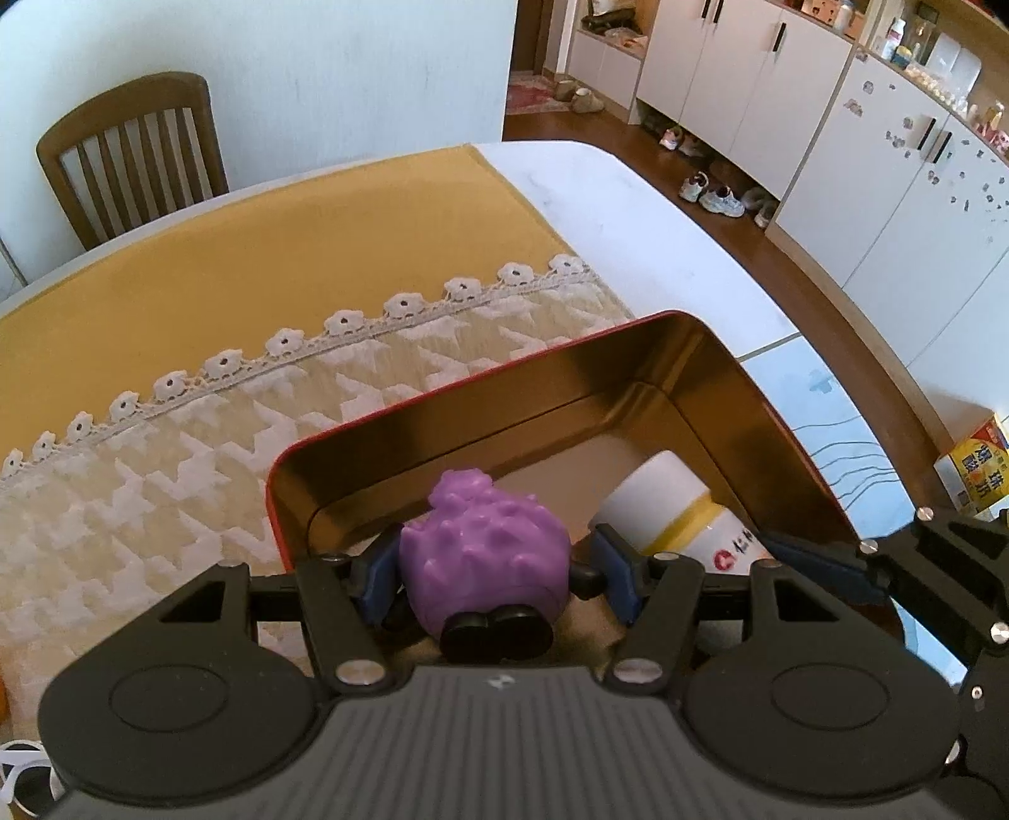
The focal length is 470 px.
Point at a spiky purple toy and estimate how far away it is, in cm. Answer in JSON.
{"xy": [489, 547], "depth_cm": 11.9}
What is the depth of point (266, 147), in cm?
81.0
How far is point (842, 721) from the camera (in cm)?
4.0
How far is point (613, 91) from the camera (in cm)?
204.5
